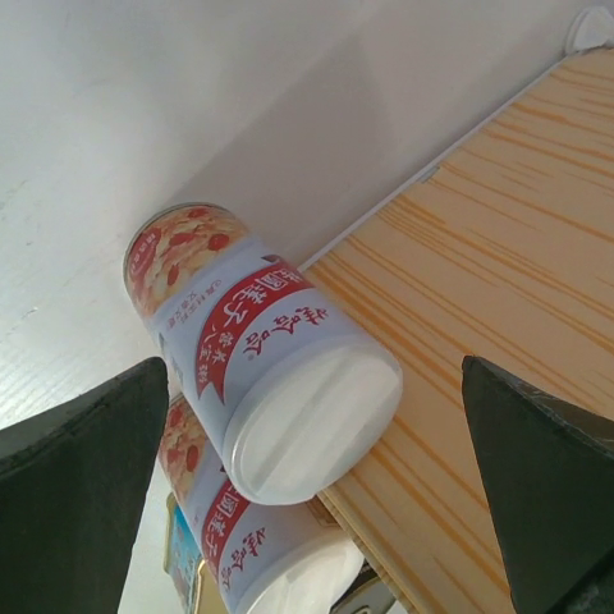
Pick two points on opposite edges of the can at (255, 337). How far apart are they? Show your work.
Real size ≈ 5.9 cm
Edge pixels: (193, 408), (307, 280)
Apparent size = sqrt((307 - 193)^2 + (408 - 280)^2) = 171 px
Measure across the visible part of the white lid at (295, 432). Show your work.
Real size ≈ 6.4 cm
Edge pixels: (238, 490), (382, 346)
Apparent size = sqrt((382 - 238)^2 + (490 - 346)^2) = 204 px
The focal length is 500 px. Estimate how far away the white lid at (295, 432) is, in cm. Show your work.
Distance from the camera = focal length * real size / apparent size = 500 * 6.4 / 204 = 15.7 cm
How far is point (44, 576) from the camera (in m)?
0.081
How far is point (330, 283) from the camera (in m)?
0.257
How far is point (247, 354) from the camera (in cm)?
15.2
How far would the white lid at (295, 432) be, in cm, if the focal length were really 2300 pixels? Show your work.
Distance from the camera = focal length * real size / apparent size = 2300 * 6.4 / 204 = 72.2 cm
